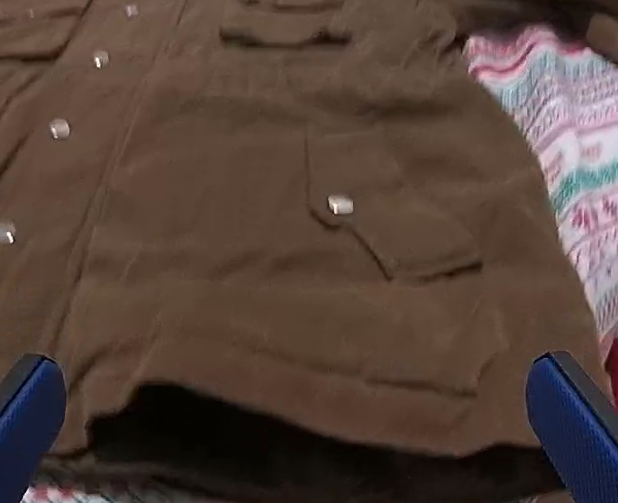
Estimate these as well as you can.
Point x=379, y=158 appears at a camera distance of 34.3 centimetres.
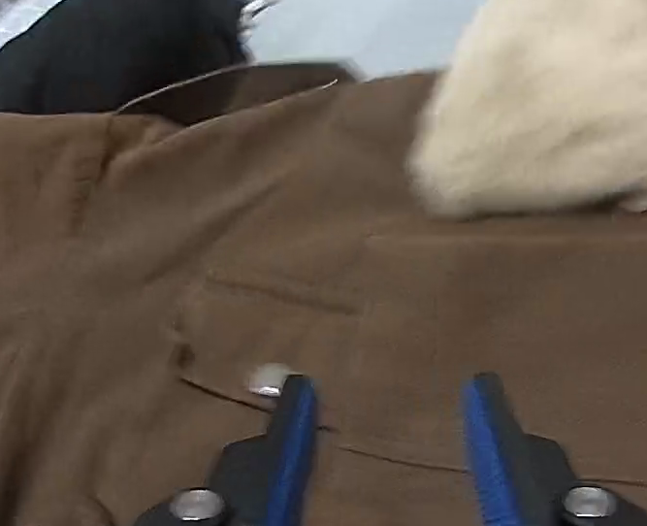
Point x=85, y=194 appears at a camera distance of 30.2 centimetres.
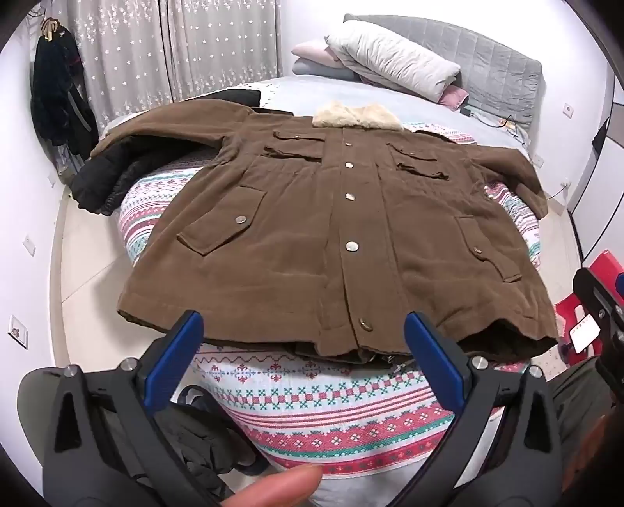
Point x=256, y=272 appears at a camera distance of 22.3 centimetres.
